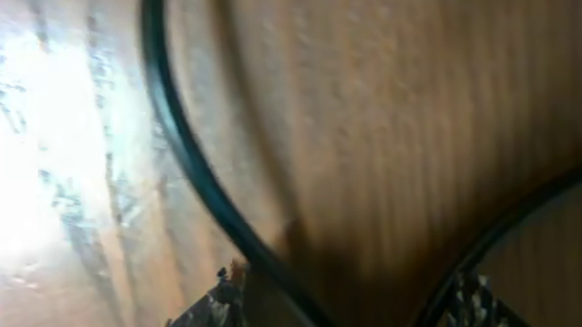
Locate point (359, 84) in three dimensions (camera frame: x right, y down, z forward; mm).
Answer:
(15, -17, 91)

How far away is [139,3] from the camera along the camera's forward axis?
0.087 m

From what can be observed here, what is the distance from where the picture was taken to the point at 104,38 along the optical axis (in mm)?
89

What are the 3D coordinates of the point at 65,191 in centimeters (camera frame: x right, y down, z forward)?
(-4.6, 0.6, 9.5)

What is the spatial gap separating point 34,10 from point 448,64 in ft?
0.270

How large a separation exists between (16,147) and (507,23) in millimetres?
104

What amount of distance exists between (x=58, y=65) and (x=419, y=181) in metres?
0.077

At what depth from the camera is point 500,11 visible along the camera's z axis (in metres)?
0.088

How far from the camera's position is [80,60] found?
8.9cm

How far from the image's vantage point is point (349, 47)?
0.293 ft

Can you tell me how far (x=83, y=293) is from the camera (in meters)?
0.099

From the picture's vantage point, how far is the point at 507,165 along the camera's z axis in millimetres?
95

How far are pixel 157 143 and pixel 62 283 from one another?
3.7 centimetres

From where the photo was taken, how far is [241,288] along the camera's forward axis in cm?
9.7
